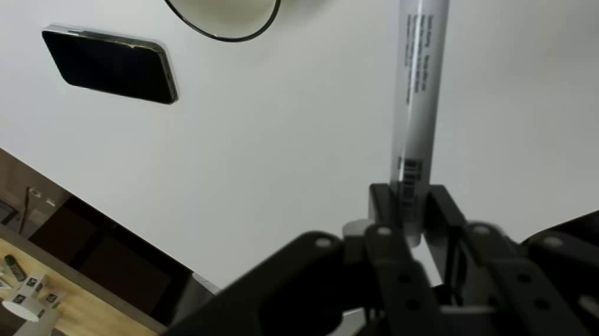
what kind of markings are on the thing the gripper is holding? it has small lines of dark print and a barcode on it.
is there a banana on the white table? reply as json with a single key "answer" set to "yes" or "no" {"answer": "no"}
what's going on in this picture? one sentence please a black gripper is holding a slim white cylinder over a white table with a phone and part of a dark-rimmed round object on it.
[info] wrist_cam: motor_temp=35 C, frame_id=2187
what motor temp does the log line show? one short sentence the motor temp is 35 C.
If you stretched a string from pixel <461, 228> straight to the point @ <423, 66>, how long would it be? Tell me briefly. ~5.1 cm
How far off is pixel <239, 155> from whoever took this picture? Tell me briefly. Looks like 53.8 cm.
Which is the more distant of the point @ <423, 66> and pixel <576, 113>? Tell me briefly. Pixel <576, 113> is the farther one.
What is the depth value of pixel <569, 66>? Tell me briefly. Roughly 32.7 cm from the viewpoint.
